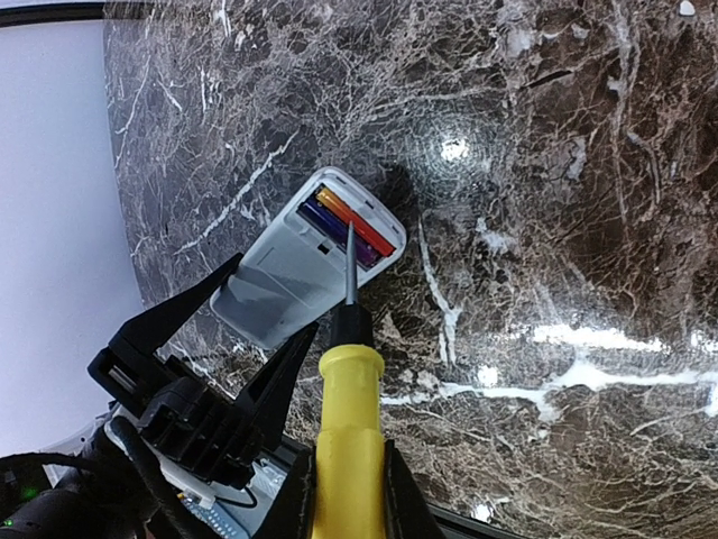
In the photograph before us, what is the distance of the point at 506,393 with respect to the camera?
0.526 ft

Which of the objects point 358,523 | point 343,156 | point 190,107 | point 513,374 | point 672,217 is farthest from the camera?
point 190,107

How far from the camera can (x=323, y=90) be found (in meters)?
0.19

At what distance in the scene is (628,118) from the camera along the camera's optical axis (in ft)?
0.32

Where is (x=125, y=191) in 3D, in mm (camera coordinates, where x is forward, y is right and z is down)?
(550, -368, -130)

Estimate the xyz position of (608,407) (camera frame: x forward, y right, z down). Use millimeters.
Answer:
(125, 106, 56)

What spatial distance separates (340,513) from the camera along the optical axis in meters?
0.07

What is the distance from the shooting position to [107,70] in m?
0.54

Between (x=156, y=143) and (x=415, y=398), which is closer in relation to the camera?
(x=415, y=398)

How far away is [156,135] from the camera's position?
0.39 metres

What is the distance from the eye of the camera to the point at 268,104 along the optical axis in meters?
0.23

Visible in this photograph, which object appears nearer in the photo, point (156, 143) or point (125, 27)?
point (156, 143)

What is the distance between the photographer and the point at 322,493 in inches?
2.95

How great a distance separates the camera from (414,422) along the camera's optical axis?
0.21 metres

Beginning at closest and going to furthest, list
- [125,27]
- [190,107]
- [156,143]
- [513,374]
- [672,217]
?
1. [672,217]
2. [513,374]
3. [190,107]
4. [156,143]
5. [125,27]

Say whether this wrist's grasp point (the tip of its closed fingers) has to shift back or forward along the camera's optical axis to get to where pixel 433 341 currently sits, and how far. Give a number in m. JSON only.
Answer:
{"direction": "forward", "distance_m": 0.091}

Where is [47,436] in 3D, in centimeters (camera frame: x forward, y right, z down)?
(51.8, -56.2, 30.9)

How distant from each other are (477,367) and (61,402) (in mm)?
734

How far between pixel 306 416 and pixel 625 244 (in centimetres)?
25.8

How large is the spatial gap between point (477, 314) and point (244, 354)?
0.25 m

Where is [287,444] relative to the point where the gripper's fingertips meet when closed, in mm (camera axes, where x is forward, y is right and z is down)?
(242, -58, 112)

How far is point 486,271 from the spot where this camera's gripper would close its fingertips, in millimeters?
99

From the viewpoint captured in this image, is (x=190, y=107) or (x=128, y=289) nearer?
(x=190, y=107)

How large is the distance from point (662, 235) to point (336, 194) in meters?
0.13

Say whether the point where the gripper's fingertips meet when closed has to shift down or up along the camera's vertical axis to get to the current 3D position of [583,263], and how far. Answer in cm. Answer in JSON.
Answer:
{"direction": "up", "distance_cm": 5.5}

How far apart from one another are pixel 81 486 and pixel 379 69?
0.854ft

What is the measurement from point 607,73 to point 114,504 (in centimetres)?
28.5
